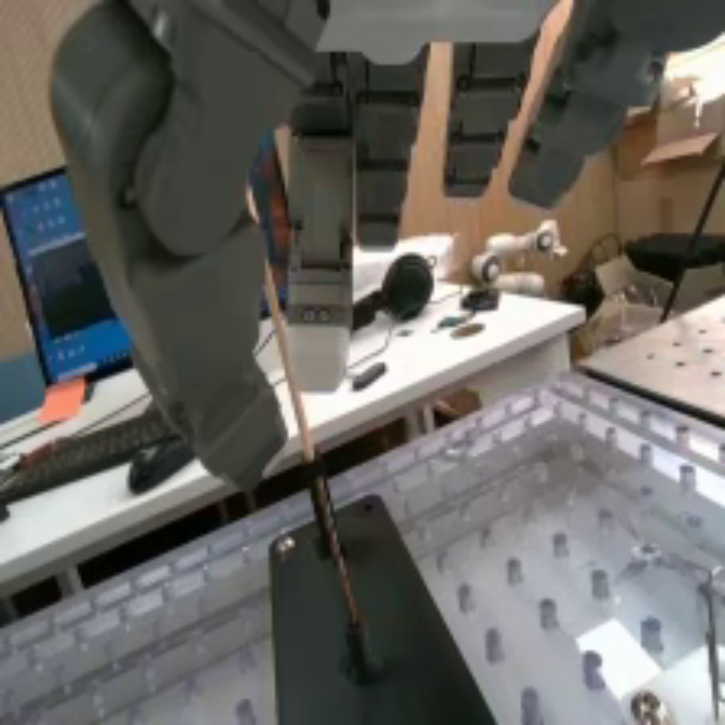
Question: Between the black plate @ 412,639 and the point at 46,354, what's closest to the camera?
Answer: the black plate @ 412,639

Question: Checking: how far is the point at 571,276 from the black plate @ 412,639? No need to be exact. Write numbers in words.
Answer: three hundred seven centimetres

Question: The point at 606,593 to the point at 46,354, how far? No need to be exact. Write numbers in words.
Answer: one hundred two centimetres

Question: Depth estimate for the point at 163,635, please. No need to be exact. Write numbers in words.
Answer: twenty-three centimetres

